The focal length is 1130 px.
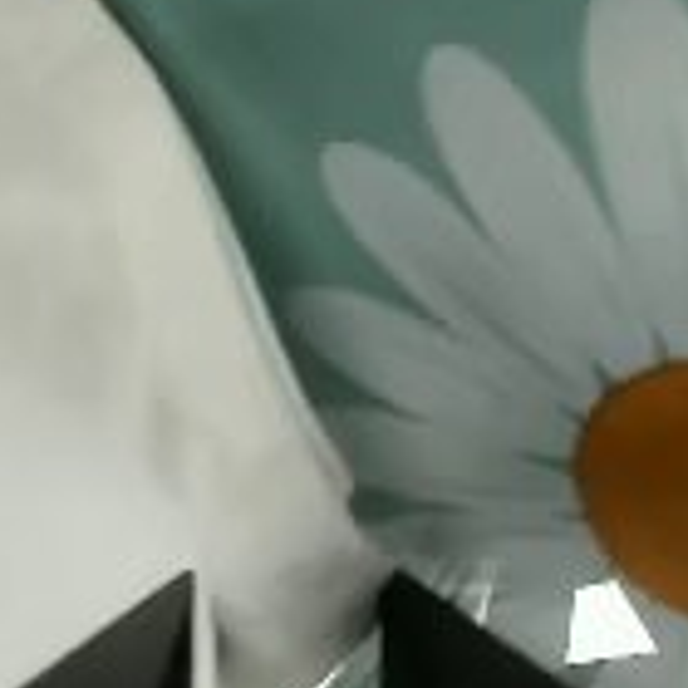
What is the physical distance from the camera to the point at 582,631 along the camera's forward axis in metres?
0.158

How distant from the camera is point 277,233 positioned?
0.485ft

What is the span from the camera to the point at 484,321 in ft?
0.460

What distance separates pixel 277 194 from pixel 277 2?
2.4cm

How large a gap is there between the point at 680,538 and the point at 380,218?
0.179 feet

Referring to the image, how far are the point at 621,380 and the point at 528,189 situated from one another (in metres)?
0.026

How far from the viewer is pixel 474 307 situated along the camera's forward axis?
14.0 centimetres

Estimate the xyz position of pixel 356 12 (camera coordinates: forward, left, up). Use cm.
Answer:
(12.8, -0.1, 3.7)

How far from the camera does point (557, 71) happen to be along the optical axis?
0.397 feet

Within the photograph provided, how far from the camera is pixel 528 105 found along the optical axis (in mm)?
124

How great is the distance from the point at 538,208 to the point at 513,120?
0.011 m

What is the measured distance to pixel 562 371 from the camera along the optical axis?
0.139 meters

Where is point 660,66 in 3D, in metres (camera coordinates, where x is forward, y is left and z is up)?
(0.116, -0.032, 0.028)

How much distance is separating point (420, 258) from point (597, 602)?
0.054 metres

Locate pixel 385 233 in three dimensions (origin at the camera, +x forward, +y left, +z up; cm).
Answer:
(14.0, -0.5, 1.4)

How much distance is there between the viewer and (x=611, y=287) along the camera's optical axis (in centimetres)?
13.0

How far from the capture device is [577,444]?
0.143m

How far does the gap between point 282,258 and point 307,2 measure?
0.111ft
